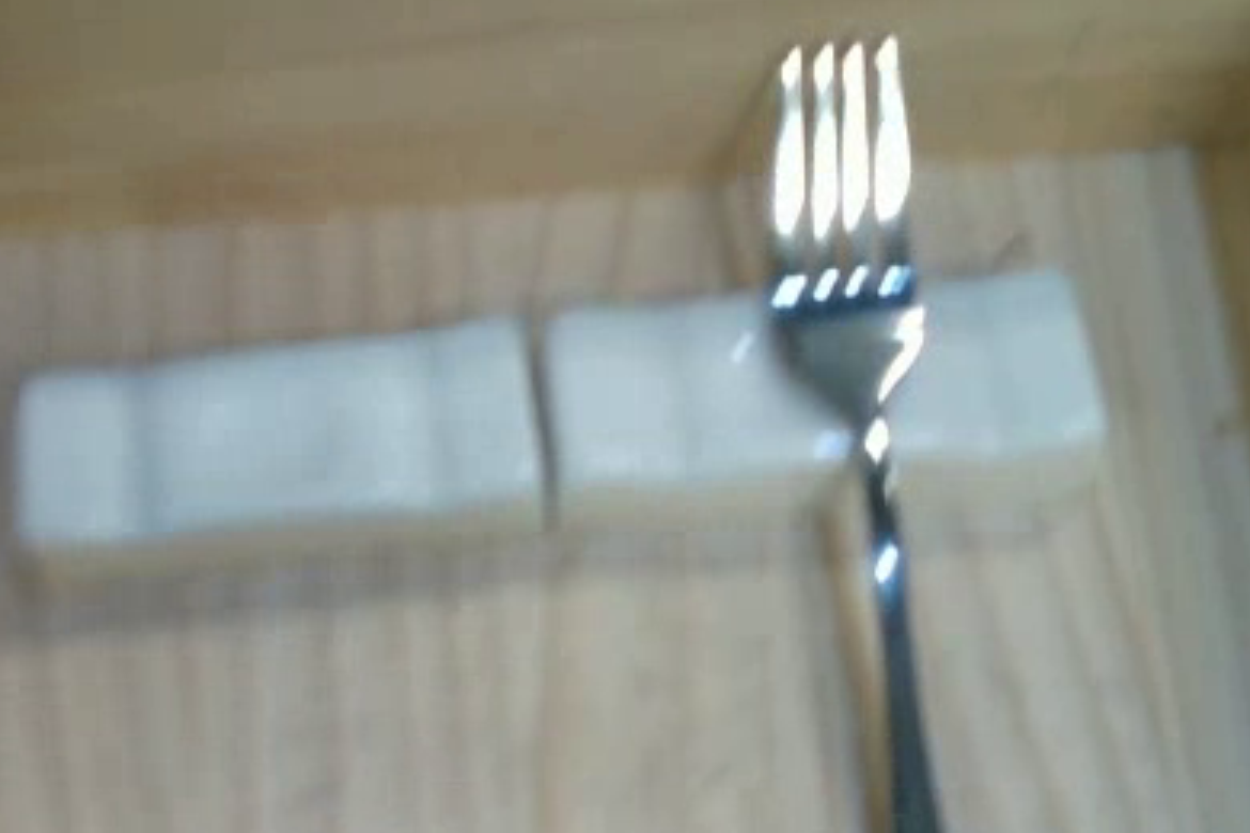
<question>I'm curious how long the small white block seen at (x=290, y=446) is. Measure in mm. No need to be exact. Just the number.</question>
<answer>104</answer>
<question>Width across the small white block seen at (x=290, y=446), please. Measure in mm. No need to be exact. Just the number.</question>
<answer>42</answer>
<question>how far away is the small white block seen at (x=290, y=446) from the camera in this shot
Measure in mm. No need to be exact. Just the number.</question>
<answer>386</answer>
